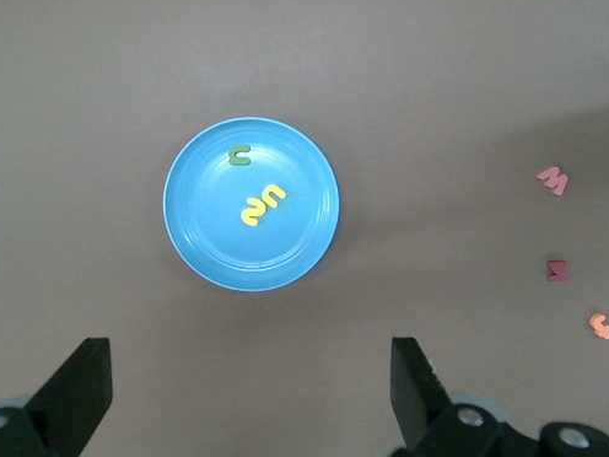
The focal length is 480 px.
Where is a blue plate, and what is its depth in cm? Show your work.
Pixel: (244, 257)
Endpoints: (163, 204), (338, 204)
Apparent size = 338 - 163 = 175 px
Physical size: about 19.6 cm
Depth = focal length * physical size / apparent size = 480 * 19.6 / 175 = 53.8 cm
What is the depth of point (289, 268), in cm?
54.8
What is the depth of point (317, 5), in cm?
54.6
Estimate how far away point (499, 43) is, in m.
0.551
